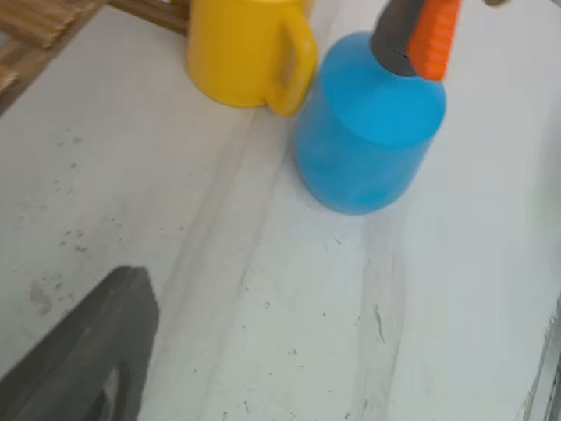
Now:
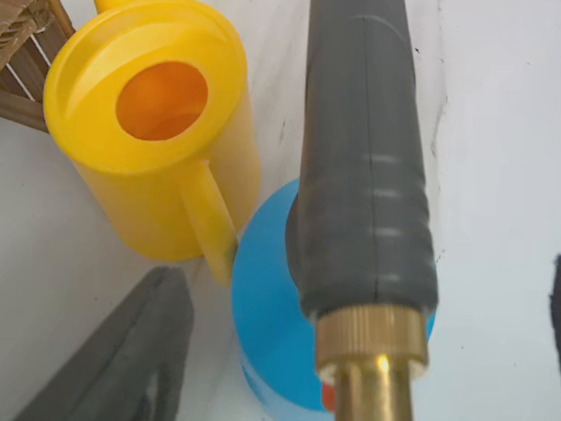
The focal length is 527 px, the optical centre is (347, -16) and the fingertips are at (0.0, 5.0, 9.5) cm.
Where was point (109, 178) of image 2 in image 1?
[241, 3]
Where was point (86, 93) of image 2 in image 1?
out of view
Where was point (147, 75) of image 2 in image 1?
out of view
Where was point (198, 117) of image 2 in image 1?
out of view
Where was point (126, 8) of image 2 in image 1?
out of view
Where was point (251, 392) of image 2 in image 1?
[303, 187]
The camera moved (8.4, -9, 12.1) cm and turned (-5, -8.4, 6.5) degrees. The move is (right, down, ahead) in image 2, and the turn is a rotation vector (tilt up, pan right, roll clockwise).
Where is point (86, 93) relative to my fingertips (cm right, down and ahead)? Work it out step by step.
Match in image 1: out of view, so can't triangulate
Estimated depth ≈ 23.6 cm
Right of the camera ≈ -11.7 cm
Down from the camera ≈ 4.6 cm
Offset = (right, down, depth) − fingertips = (-11.7, 4.6, 23.6) − (0.0, 5.0, 9.5) = (-11.7, -0.4, 14.1) cm
Between the fingers? no
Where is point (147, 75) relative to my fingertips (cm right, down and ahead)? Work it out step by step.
Match in image 1: out of view, so can't triangulate
Estimated depth ≈ 25.0 cm
Right of the camera ≈ -9.6 cm
Down from the camera ≈ 4.0 cm
Offset = (right, down, depth) − fingertips = (-9.6, 4.0, 25.0) − (0.0, 5.0, 9.5) = (-9.6, -1.0, 15.5) cm
Between the fingers? no
